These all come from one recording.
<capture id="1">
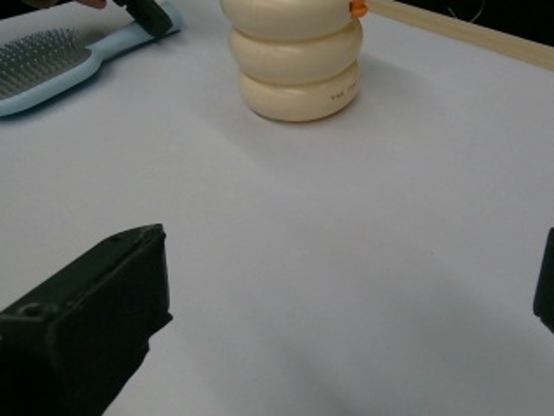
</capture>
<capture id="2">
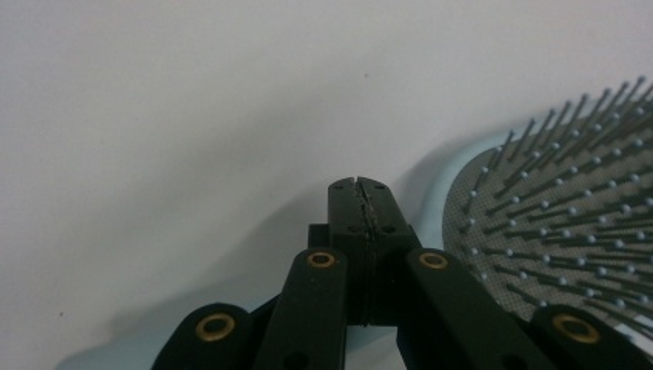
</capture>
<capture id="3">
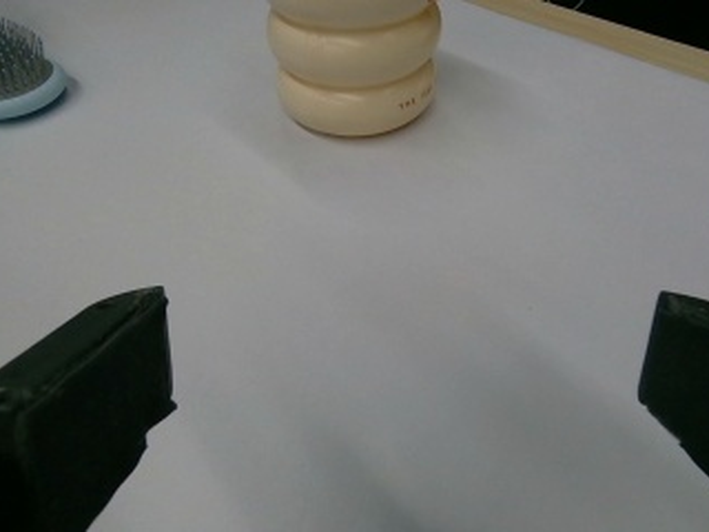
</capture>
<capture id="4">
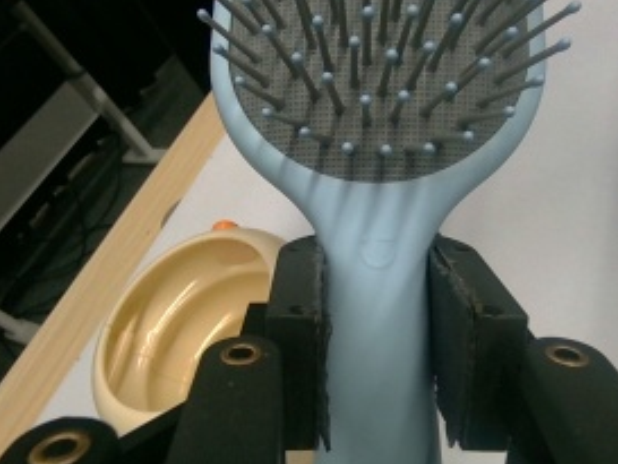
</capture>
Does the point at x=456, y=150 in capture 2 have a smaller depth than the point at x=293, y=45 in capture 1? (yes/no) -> Yes.
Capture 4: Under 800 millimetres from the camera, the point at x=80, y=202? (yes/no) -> No.
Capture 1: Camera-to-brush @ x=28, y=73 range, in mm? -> 360
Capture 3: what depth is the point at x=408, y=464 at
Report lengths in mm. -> 169
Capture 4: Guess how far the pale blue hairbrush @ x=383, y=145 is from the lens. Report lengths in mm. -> 93
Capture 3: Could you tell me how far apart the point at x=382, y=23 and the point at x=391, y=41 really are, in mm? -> 11
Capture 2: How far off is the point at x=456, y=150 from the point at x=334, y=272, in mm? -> 87
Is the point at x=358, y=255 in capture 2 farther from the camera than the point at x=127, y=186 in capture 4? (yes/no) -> No.
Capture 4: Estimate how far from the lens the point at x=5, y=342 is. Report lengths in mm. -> 1557
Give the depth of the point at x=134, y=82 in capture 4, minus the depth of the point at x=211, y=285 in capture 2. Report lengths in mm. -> 1972
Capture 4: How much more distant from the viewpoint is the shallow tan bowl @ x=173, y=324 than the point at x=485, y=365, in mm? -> 170
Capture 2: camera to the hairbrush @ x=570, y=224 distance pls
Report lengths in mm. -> 124
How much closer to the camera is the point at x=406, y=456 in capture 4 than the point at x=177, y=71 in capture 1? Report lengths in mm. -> 294
